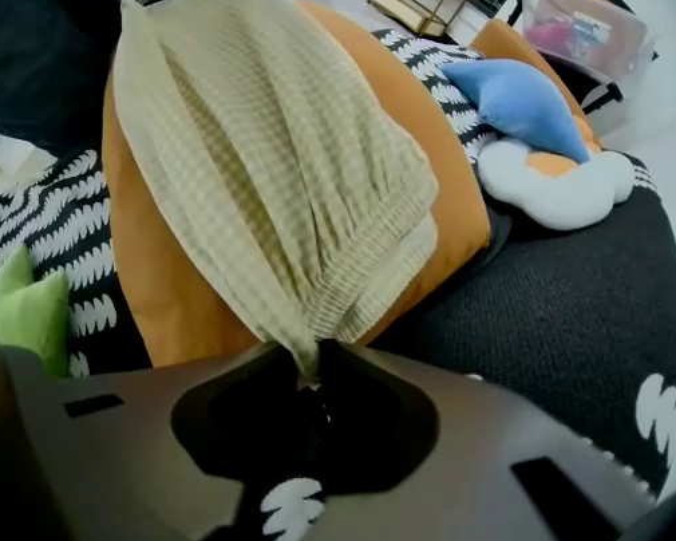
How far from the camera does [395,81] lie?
0.151 metres

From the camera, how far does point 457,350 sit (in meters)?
0.164

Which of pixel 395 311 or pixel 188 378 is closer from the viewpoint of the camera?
pixel 188 378

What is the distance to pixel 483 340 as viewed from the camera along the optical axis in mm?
158

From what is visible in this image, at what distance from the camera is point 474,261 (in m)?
0.262

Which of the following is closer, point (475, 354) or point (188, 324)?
point (188, 324)

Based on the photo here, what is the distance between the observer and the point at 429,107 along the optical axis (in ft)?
0.561

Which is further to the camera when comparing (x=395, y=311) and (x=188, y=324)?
(x=395, y=311)

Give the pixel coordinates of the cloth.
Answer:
(276, 172)

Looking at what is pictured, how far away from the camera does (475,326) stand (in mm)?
175

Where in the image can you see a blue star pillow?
(517, 98)

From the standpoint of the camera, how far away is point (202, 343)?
106mm

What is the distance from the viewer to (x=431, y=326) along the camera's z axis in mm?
197

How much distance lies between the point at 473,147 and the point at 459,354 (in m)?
0.357

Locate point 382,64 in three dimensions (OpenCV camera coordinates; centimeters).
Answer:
(5.2, -20.5, 14.3)

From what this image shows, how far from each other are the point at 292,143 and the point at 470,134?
0.392 meters

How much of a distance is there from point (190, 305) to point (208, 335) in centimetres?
2.1

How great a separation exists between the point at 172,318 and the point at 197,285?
2.7 cm

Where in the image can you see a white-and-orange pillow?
(554, 185)

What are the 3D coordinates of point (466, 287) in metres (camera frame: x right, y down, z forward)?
(0.155, 0.023, 0.227)
